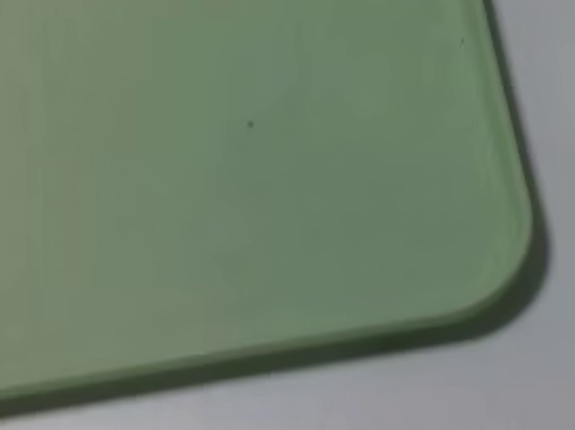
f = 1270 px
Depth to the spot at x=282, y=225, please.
41.5 centimeters
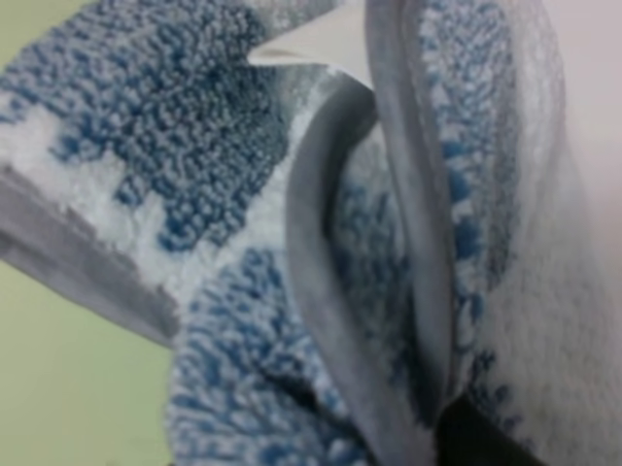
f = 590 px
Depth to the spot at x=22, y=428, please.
24.9 centimeters
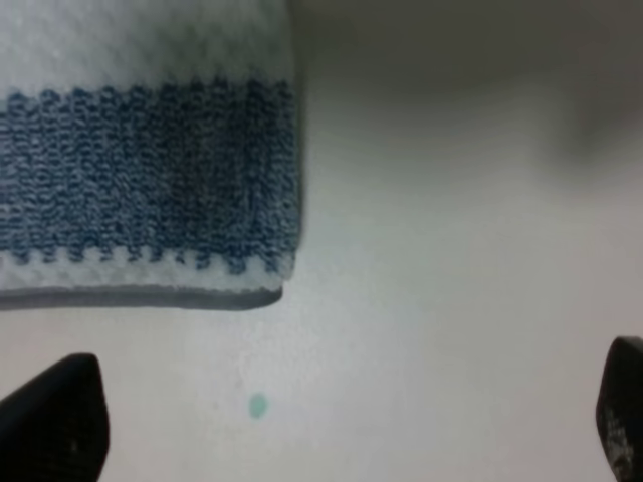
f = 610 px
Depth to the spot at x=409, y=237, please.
18.6 centimeters
